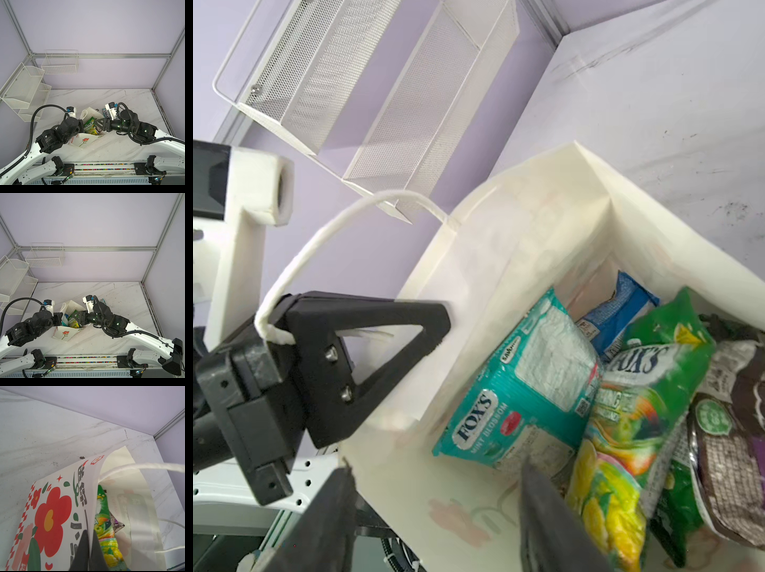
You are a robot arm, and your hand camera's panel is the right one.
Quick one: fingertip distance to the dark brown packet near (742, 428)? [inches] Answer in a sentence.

It's 6.5 inches.

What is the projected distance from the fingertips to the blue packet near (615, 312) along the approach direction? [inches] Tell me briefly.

5.5 inches from the fingertips.

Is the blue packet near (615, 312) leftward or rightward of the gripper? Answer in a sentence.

I'd say right.

